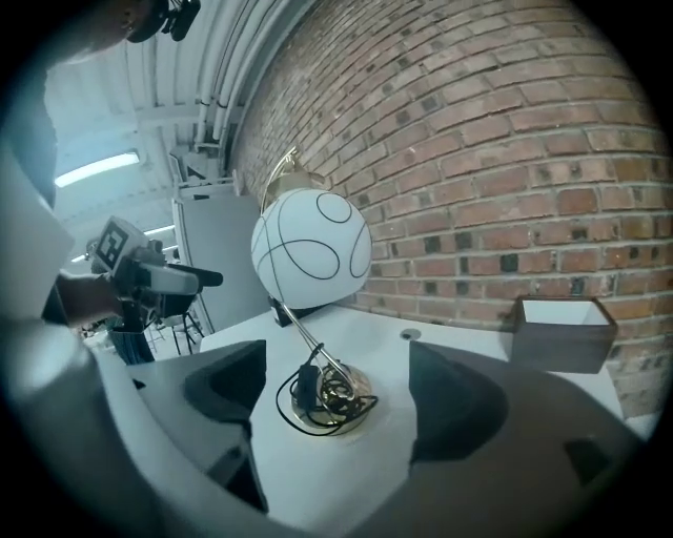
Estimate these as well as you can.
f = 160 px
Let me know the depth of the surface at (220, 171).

roughly 180.0 centimetres

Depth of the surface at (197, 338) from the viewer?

roughly 177.5 centimetres

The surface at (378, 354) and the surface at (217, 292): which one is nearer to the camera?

the surface at (378, 354)

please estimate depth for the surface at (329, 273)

roughly 12.2 centimetres

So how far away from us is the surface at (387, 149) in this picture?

roughly 37.1 centimetres

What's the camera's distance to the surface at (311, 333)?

roughly 52.6 centimetres

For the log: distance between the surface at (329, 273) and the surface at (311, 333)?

roughly 47.1 centimetres

